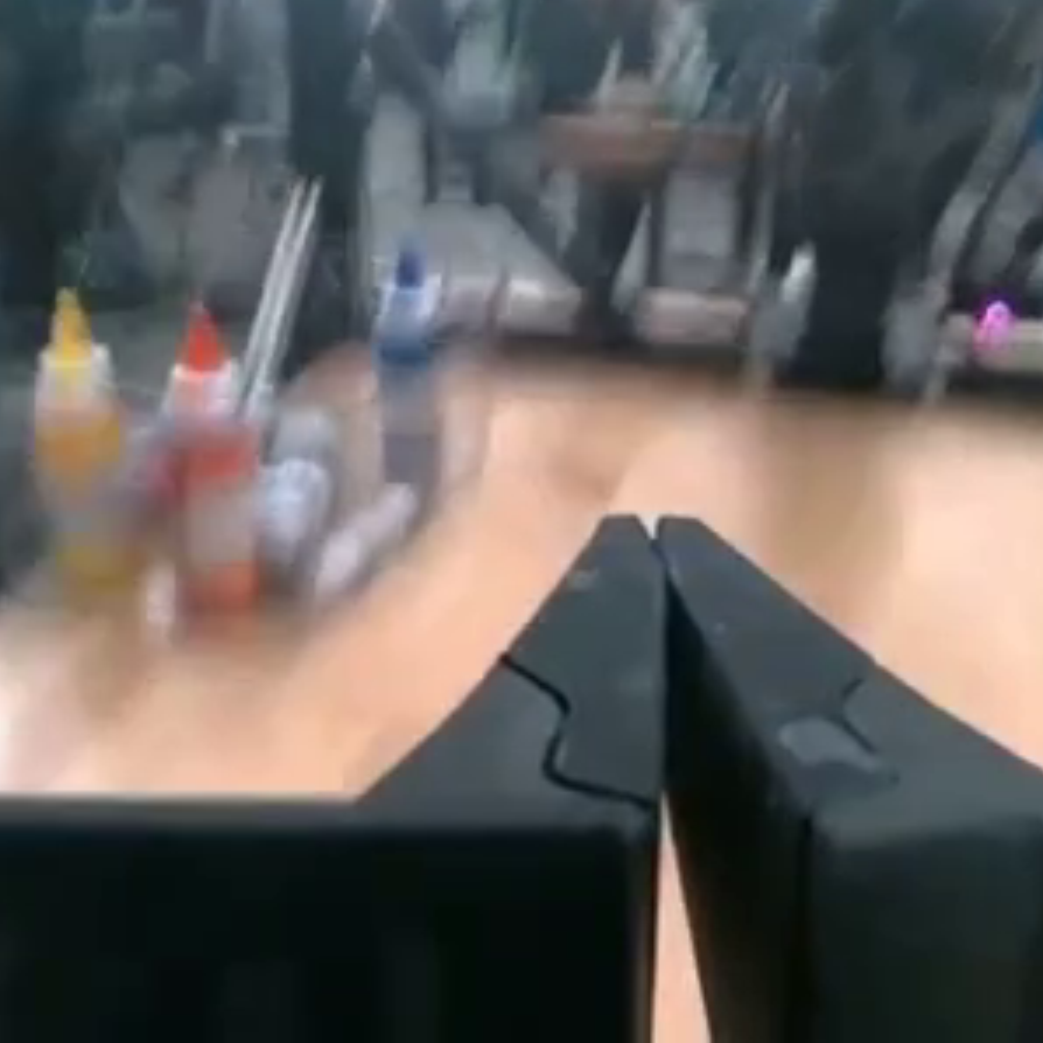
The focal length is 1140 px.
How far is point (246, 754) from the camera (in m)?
0.39
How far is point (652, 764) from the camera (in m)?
0.07
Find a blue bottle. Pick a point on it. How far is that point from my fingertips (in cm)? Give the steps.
Where the fingertips would meet: at (646, 601), depth ≈ 10.9 cm
Blue bottle: at (411, 414), depth ≈ 57.4 cm
Ahead = object depth - fingertip depth = 57.4 - 10.9 = 46.5 cm
Right of the fingertips ≈ -7.3 cm
Down from the fingertips ≈ -1.5 cm
Distance = √(ahead² + right² + down²) = √(46.5² + (-7.3)² + (-1.5)²) = 47.1 cm
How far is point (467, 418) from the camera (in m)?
0.70
